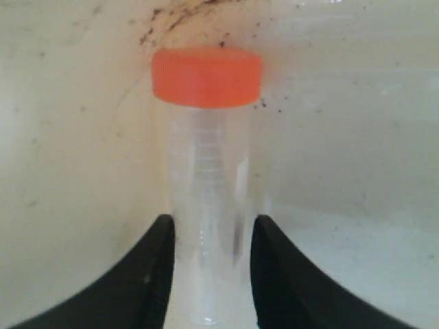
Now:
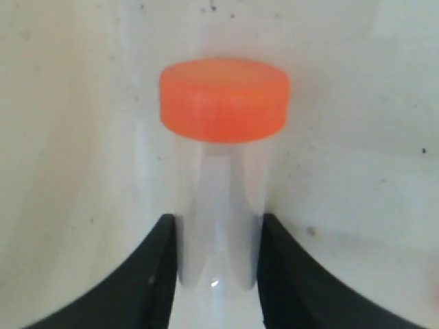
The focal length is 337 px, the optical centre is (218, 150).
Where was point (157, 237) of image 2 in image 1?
on the gripper
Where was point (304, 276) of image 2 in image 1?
on the gripper
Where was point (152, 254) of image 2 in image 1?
on the gripper
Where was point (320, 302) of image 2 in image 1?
on the gripper
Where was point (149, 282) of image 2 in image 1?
on the gripper
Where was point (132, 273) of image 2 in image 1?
on the gripper
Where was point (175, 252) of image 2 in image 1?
on the gripper
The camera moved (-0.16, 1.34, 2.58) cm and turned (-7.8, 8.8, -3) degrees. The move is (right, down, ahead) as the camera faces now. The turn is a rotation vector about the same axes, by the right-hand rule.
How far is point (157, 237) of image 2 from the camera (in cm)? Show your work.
Same point in image 1: it moves with the camera, so can't triangulate
Depth ≈ 9.7 cm
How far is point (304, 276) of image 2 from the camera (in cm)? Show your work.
Same point in image 1: it moves with the camera, so can't triangulate
Depth ≈ 7.9 cm
